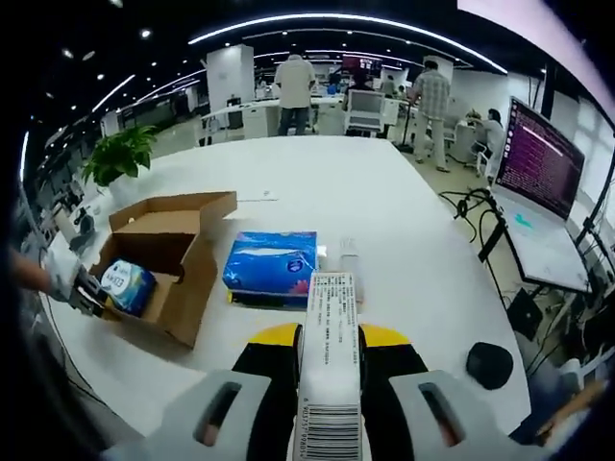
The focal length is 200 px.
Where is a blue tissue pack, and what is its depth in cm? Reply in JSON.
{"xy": [267, 264], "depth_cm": 26.5}
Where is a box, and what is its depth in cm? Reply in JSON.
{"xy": [159, 234], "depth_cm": 26.5}
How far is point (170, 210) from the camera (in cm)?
40.0
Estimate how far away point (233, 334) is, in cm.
24.3
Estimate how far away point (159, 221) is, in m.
0.327
